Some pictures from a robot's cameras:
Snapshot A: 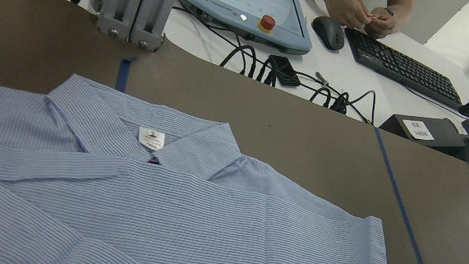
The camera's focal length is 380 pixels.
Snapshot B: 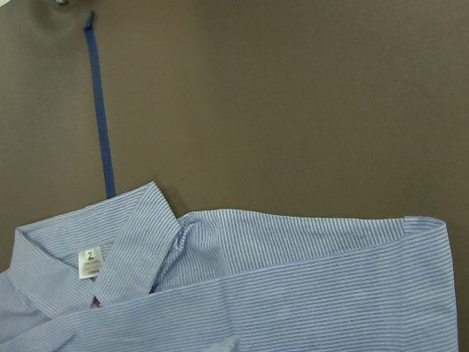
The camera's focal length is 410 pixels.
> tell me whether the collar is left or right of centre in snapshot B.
left
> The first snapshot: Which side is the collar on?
left
